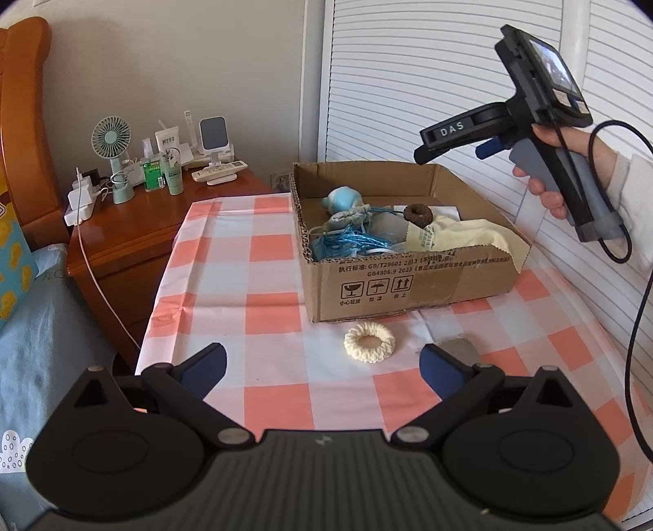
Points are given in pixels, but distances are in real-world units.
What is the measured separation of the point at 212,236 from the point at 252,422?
0.872 ft

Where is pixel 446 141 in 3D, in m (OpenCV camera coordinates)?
(0.107, -0.114, 0.232)

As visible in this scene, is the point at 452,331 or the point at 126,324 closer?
the point at 452,331

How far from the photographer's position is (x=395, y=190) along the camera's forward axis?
48.2 centimetres

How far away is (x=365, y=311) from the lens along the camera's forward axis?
29.2 cm

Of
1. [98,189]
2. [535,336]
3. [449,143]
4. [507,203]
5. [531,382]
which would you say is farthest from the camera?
[98,189]

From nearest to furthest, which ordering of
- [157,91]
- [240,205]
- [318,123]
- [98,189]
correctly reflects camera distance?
[240,205], [98,189], [157,91], [318,123]

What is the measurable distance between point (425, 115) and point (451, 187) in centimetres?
29.4

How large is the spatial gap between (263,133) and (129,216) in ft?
1.811

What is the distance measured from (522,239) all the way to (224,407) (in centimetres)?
34.4

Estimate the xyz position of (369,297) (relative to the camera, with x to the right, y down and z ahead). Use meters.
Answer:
(0.042, 0.023, 0.279)

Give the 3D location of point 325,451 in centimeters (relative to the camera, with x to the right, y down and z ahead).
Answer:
(0.0, 3.4, 5.1)

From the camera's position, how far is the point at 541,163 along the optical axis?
204 mm

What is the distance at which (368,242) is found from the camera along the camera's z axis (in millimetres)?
300

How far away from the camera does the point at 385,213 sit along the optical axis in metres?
0.386

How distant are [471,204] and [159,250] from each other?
53.7 cm

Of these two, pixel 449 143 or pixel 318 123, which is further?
pixel 318 123

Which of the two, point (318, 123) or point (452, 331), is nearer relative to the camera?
point (452, 331)

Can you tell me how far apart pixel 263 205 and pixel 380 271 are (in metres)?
0.272

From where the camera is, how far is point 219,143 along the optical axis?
2.102 feet

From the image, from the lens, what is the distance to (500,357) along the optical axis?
0.862 feet

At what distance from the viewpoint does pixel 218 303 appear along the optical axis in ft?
1.001

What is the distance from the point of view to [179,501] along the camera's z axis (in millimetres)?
35
